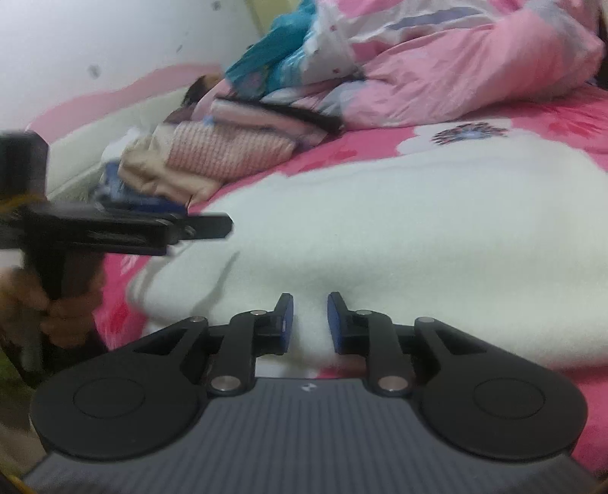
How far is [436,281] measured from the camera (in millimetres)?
128

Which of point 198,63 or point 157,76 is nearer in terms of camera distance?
point 157,76

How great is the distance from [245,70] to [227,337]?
0.988 m

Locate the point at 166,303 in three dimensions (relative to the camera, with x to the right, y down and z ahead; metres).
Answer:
(-0.116, 0.055, 0.202)

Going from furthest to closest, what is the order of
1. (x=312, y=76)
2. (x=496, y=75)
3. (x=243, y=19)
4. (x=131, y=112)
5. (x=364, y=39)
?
(x=243, y=19), (x=131, y=112), (x=312, y=76), (x=364, y=39), (x=496, y=75)

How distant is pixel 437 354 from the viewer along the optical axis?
6.4 centimetres

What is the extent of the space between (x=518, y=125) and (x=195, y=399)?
55.1 cm

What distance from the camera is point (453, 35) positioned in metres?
0.467

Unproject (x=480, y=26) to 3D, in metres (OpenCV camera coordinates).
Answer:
(0.388, -0.477, 0.422)

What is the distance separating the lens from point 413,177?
0.231 m

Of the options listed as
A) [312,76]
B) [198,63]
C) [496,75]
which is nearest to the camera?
[496,75]

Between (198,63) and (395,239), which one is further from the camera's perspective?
(198,63)

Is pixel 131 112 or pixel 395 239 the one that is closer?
pixel 395 239

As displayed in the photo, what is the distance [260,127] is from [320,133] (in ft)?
0.467

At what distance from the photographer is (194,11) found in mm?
1483

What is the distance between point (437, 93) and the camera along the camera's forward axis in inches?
18.93

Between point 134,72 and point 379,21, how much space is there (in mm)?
1339

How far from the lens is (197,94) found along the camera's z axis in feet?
3.985

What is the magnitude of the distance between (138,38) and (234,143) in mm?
1397

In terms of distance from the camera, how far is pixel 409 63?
0.555 m

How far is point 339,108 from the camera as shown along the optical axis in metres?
0.663

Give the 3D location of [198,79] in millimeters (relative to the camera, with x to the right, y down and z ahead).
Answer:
(-587, -812, 1236)

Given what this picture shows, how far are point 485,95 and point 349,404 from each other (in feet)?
1.900
